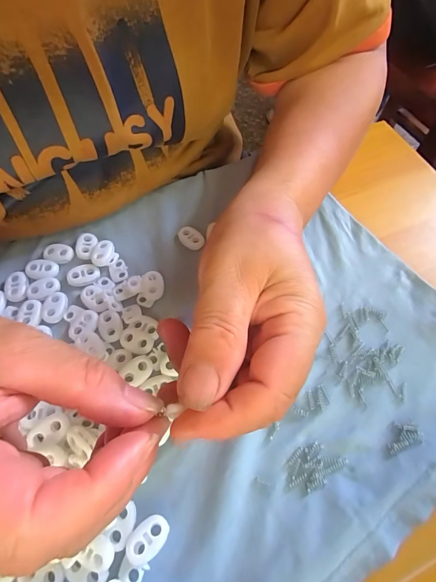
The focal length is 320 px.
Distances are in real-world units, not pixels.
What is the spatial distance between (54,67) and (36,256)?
0.126 metres

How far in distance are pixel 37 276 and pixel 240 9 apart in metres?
0.220

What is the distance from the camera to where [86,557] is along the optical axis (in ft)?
0.509

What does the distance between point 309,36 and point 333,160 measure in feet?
0.301

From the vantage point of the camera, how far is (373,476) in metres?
0.176

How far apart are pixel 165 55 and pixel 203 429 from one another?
20.8cm

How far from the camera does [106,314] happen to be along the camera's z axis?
216 mm

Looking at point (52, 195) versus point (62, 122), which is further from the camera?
point (52, 195)

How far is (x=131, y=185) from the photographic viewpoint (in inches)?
9.79

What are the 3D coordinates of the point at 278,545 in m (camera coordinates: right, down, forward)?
(0.031, 0.129, 0.162)

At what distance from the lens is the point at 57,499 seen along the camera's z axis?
3.27 inches

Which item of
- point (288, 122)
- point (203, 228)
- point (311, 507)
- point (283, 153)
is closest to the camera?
point (311, 507)

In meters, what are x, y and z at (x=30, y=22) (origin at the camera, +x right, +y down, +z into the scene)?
(-0.091, -0.130, 0.156)

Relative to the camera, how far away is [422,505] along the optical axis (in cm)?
16.6

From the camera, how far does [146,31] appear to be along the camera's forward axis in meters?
0.180

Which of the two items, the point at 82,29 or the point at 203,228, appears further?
the point at 203,228

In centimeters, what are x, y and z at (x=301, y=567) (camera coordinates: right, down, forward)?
(4.0, 13.4, 15.5)

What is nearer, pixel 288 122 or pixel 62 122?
pixel 62 122

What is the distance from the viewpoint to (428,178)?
295mm

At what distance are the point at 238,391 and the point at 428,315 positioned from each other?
0.571 feet

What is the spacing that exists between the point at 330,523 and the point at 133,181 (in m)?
0.252

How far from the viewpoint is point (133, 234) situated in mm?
254

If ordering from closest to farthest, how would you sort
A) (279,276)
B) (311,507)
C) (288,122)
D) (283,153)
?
(279,276)
(311,507)
(283,153)
(288,122)
